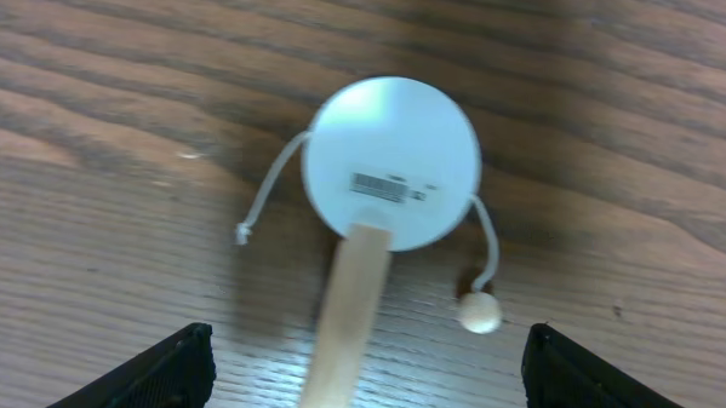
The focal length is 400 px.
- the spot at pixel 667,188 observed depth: 121 millimetres.
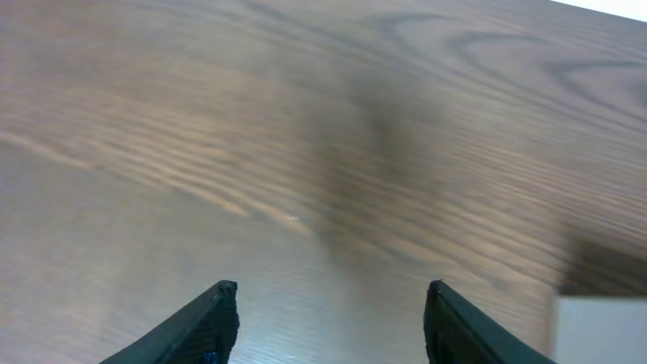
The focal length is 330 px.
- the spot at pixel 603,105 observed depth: 344 millimetres.
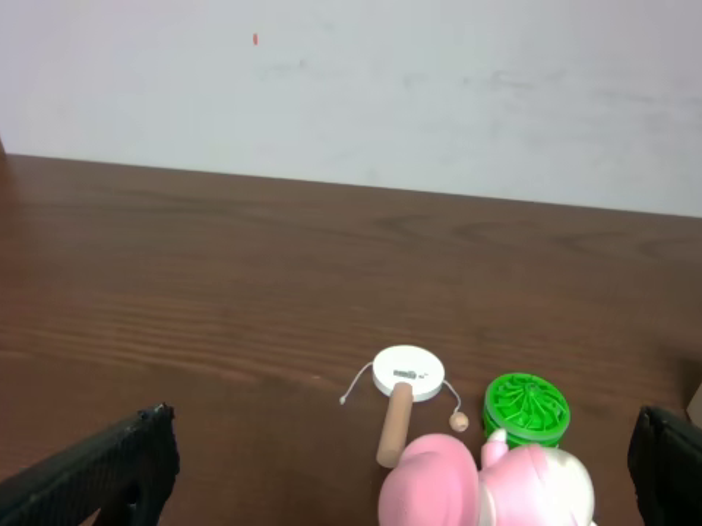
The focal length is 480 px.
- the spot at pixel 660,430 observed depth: 77 millimetres.
